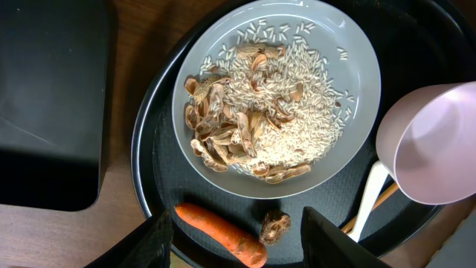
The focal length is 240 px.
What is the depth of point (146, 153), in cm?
22.8
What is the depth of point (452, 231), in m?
0.35
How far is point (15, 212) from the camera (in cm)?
25.4
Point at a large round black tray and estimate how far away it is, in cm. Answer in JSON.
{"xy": [420, 36], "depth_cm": 21.9}
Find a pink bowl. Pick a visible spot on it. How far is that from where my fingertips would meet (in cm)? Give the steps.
Where the fingertips would meet: pixel (236, 220), depth: about 9.5 cm
Pink bowl: pixel (427, 129), depth: about 25.7 cm
Ahead = object depth - fingertip depth = 25.7 - 9.5 = 16.2 cm
Right of the fingertips: about 20.4 cm
Down from the fingertips: about -4.0 cm
Straight-line distance = sqrt(ahead^2 + right^2 + down^2) = sqrt(16.2^2 + 20.4^2 + (-4.0)^2) = 26.4 cm
